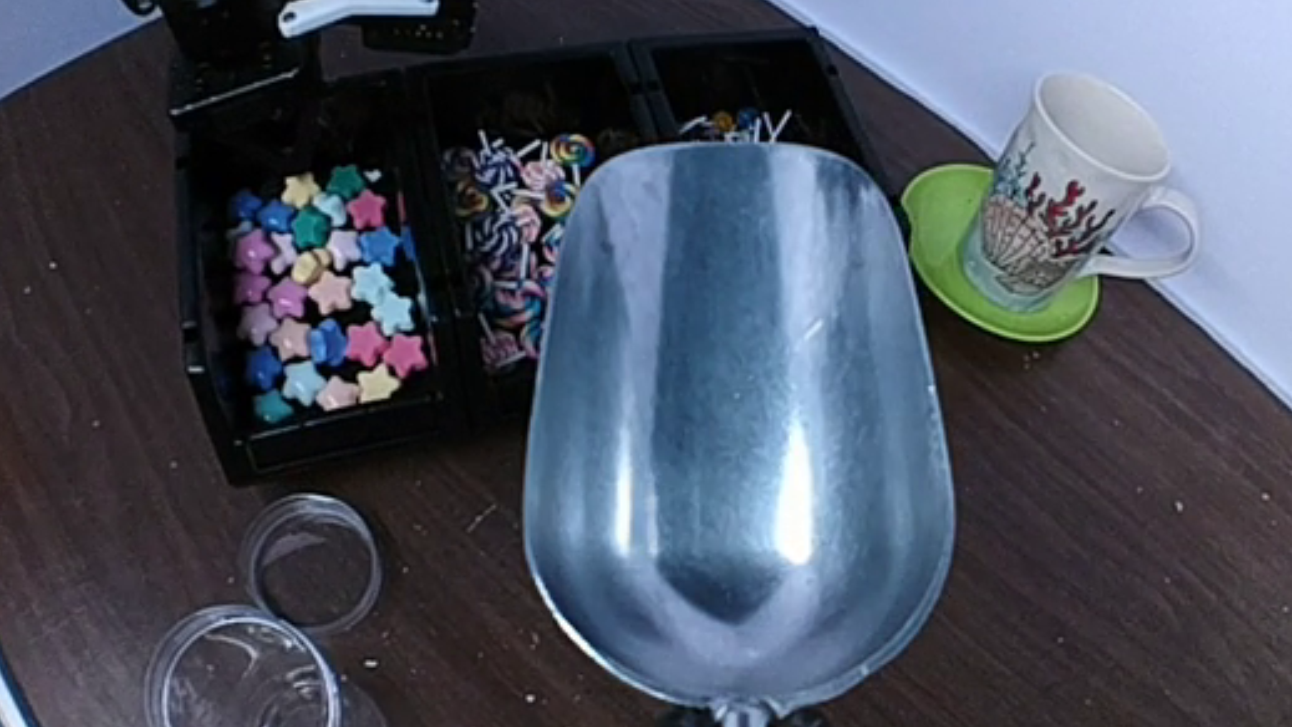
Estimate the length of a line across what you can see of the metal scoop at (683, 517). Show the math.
True size ≈ 5.7 cm
Opposite edges: (526, 517), (952, 517)
Size in the image = 952 − 526 = 426 px
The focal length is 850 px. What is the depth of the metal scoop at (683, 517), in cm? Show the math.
Depth = focal length × true size ÷ size in the image = 850 × 5.7 ÷ 426 = 11.4 cm
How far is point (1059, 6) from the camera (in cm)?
55.8
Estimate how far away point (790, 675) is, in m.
0.10
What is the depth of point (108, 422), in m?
0.35
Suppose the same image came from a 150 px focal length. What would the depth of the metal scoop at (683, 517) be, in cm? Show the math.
Depth = focal length × true size ÷ size in the image = 150 × 5.7 ÷ 426 = 2.0 cm
